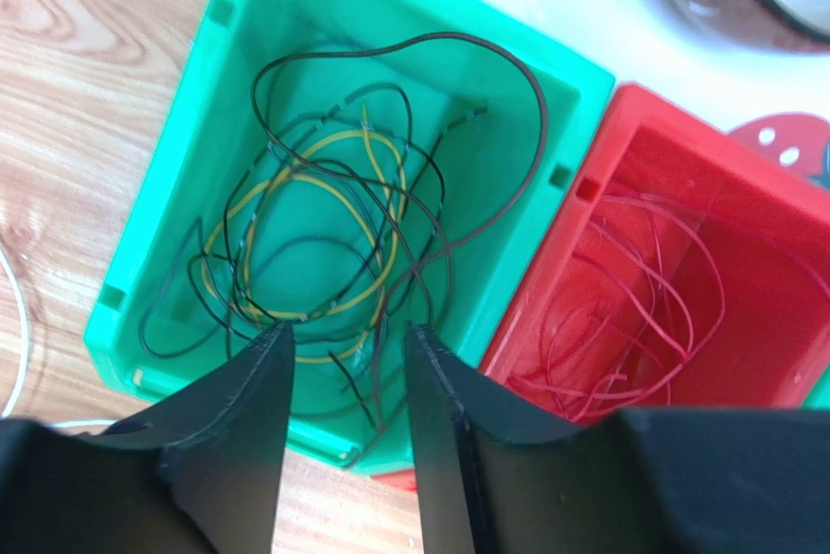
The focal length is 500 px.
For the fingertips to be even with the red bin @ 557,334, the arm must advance 5.3 centimetres.
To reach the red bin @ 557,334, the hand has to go right.
